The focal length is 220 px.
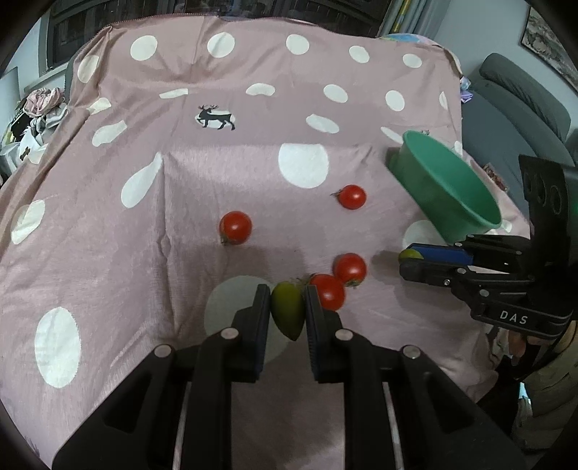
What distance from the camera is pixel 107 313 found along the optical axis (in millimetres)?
119

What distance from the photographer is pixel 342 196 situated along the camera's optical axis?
0.801ft

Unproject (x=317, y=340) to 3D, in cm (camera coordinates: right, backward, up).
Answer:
(1.0, -7.7, -3.9)

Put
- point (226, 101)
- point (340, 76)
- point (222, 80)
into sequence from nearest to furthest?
1. point (226, 101)
2. point (222, 80)
3. point (340, 76)

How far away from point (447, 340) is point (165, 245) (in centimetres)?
24.7

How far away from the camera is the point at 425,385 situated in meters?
0.047

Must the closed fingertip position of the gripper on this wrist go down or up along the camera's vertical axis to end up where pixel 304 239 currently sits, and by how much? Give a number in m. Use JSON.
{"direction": "up", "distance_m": 0.032}

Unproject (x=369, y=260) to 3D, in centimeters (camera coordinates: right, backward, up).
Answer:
(7.8, -20.9, -2.4)

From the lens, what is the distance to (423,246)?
161 mm

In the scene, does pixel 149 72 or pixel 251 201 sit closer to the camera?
pixel 251 201

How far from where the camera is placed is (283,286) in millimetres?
117

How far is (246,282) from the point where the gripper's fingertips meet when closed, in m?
0.051

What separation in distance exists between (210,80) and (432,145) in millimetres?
499

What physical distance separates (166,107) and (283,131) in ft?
0.730

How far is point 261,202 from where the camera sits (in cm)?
22.5

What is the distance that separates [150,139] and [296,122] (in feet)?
0.809

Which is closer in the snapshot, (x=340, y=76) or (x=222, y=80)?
(x=222, y=80)

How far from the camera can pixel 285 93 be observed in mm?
431

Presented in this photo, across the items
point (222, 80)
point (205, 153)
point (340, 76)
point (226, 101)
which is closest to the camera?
point (205, 153)

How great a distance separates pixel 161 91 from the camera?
13.80 inches

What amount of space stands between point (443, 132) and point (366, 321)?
0.690 m

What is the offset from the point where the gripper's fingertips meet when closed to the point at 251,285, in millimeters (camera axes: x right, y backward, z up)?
(-30, -38, -4)

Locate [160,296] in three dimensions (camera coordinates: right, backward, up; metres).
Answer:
(-0.081, -0.118, -0.038)

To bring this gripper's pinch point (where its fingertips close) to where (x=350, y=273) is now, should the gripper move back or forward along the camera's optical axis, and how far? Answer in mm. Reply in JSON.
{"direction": "forward", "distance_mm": 43}

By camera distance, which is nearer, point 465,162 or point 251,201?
point 251,201

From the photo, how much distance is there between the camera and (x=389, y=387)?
6.3 cm

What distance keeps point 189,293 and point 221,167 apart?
14.0 centimetres
